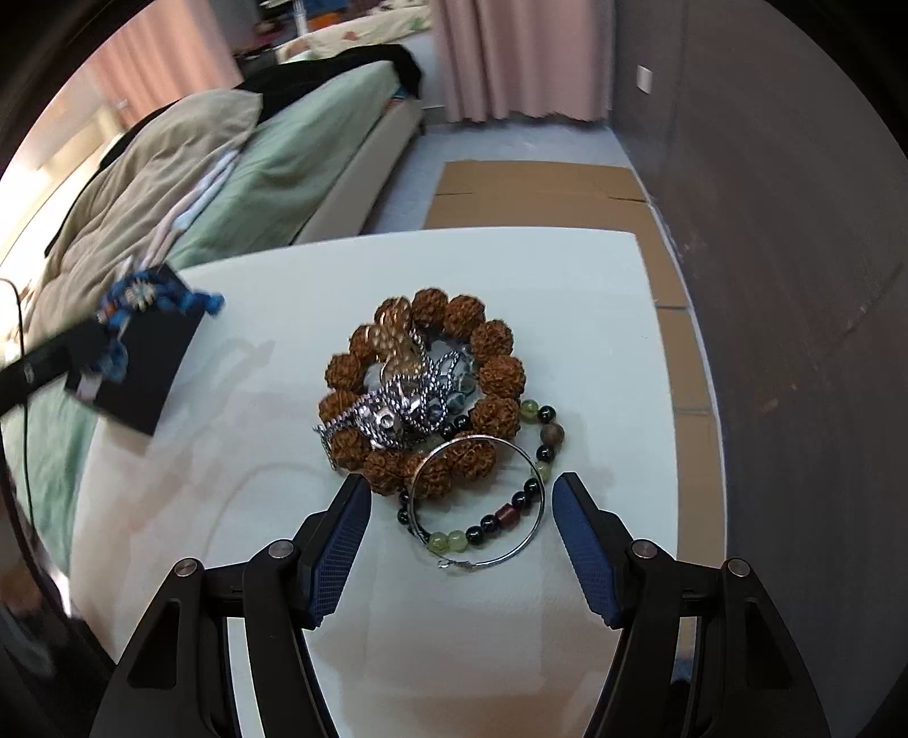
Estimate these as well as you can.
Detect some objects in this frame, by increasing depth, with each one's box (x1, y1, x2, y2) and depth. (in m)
black green beaded bracelet: [397, 400, 565, 569]; 0.136 m
brown beaded bracelet: [316, 288, 526, 498]; 0.138 m
bed: [2, 62, 422, 573]; 0.662 m
brown cardboard sheet: [424, 161, 687, 307]; 0.964 m

